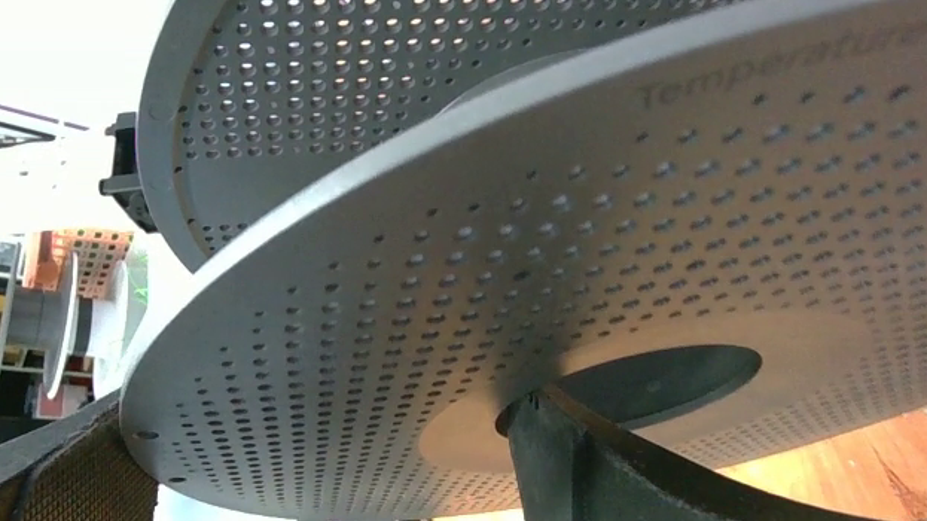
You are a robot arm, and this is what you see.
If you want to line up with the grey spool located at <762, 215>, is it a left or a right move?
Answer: The grey spool located at <762, 215> is positioned to the gripper's right.
